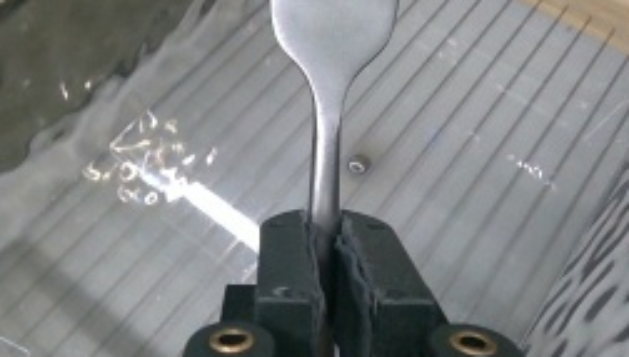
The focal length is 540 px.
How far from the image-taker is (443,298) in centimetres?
17.4

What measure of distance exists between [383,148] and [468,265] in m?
0.050

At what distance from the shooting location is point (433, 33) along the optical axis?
22.6cm

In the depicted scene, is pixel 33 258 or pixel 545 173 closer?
pixel 33 258

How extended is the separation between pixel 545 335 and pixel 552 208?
53 millimetres

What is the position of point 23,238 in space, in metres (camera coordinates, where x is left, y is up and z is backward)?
(0.096, -0.020, -0.169)

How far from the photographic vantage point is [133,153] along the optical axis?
0.612ft

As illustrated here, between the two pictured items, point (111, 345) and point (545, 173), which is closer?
point (111, 345)

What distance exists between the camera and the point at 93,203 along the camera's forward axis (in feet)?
0.580

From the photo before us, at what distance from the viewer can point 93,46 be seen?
17.1 cm

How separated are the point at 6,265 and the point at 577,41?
22.9 cm

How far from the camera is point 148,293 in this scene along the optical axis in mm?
164

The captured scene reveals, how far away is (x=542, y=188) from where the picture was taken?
7.72 inches

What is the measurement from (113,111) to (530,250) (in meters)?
0.148

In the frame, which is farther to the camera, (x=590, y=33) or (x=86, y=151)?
(x=590, y=33)

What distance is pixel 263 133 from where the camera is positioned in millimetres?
194

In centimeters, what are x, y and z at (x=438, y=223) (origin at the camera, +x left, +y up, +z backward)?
(-4.1, -1.5, -18.6)

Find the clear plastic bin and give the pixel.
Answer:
[537, 166]
